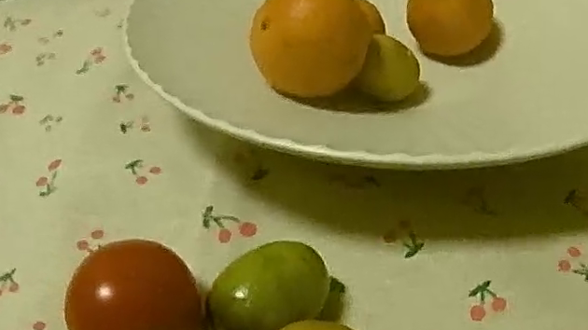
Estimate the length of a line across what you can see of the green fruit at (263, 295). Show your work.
Actual span: about 3.4 cm
Opposite edges: (214, 325), (322, 260)
Span in the image = sqrt((322 - 214)^2 + (325 - 260)^2) = 126 px
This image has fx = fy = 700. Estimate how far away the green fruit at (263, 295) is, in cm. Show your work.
Depth = focal length * actual span / span in the image = 700 * 3.4 / 126 = 18.9 cm
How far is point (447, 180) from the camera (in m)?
0.227
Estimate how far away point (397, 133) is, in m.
0.218
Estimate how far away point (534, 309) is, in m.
0.185
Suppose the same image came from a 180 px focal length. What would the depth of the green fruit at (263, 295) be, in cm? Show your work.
Depth = focal length * actual span / span in the image = 180 * 3.4 / 126 = 4.9 cm
